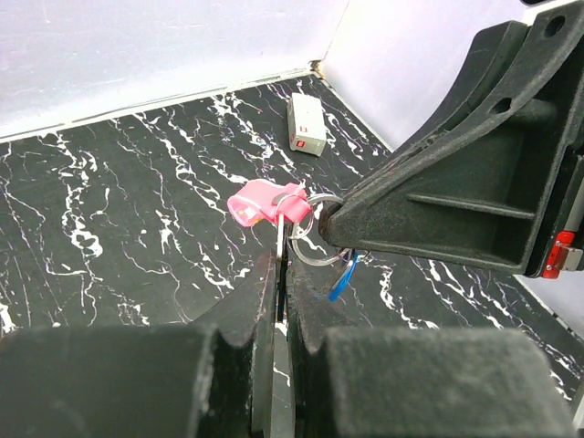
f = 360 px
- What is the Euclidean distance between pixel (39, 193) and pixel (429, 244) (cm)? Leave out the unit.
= 45.0
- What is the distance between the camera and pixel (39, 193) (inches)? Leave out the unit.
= 16.7
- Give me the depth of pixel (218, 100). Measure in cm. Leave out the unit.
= 61.7
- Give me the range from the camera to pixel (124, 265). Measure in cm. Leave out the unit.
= 40.8
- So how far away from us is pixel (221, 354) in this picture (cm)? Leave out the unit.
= 4.1
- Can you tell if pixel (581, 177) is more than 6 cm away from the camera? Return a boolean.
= true
